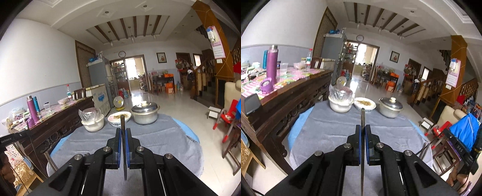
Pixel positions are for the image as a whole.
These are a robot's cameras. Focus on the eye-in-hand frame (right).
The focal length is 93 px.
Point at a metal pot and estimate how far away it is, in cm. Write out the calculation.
Location: (390, 107)
Edge pixels: (390, 97), (391, 118)
Span in pixels = √((391 - 390)² + (118 - 97)²) = 21 px
Real span ≈ 16.5 cm
Distance = focal length × real span / span in pixels = 93 × 16.5 / 21 = 73.1 cm
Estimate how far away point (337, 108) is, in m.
0.592
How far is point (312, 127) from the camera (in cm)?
42.5
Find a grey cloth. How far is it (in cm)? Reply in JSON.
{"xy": [334, 129], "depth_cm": 46.1}
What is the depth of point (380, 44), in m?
3.989
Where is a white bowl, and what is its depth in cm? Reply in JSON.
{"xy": [340, 105], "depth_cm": 57.8}
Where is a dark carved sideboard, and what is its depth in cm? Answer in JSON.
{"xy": [291, 96], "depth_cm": 34.0}
